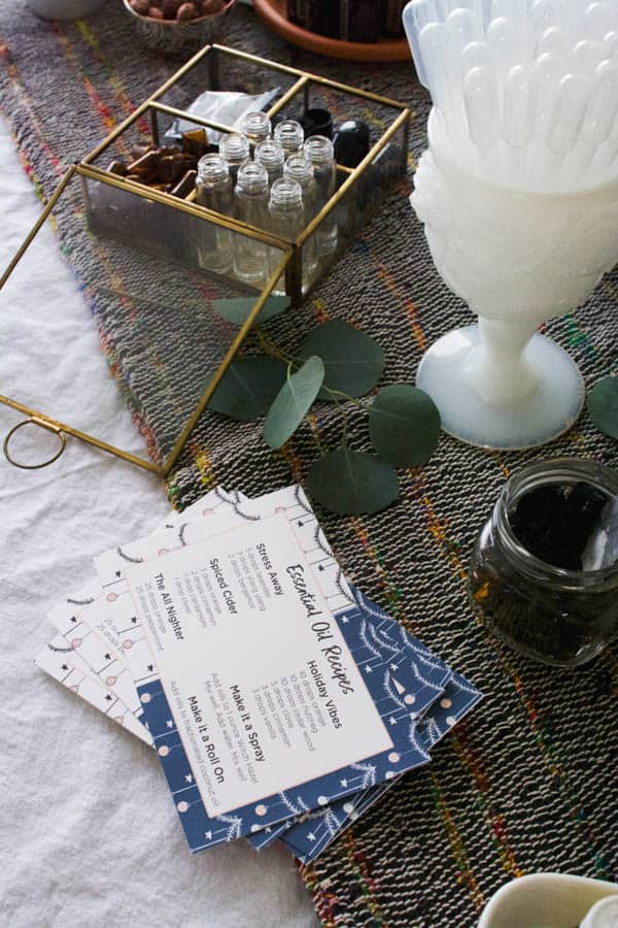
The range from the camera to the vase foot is 29.4 inches.
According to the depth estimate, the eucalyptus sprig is 30.2 inches from the camera.
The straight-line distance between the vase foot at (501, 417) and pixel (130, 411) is 7.2 inches.
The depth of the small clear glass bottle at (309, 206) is 31.6 inches.
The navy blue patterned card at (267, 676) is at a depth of 26.1 inches.
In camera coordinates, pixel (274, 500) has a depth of 28.3 inches.
